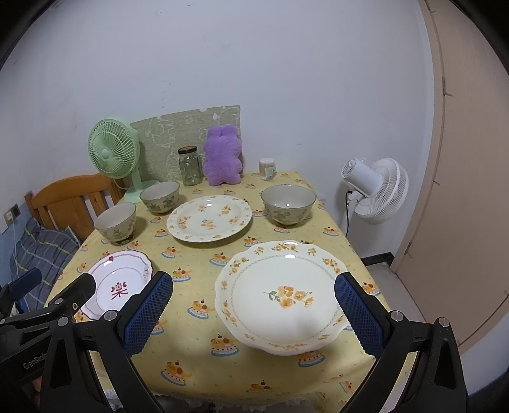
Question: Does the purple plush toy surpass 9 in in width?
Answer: Nope

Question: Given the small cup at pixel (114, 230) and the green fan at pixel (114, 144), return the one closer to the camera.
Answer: The small cup

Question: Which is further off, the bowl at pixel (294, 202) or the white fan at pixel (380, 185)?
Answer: The white fan

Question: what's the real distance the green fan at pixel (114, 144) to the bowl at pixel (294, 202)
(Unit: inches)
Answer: 22.0 in

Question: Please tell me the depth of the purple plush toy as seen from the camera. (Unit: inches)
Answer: 25.1 in

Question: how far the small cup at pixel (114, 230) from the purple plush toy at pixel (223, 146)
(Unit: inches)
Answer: 17.4 in

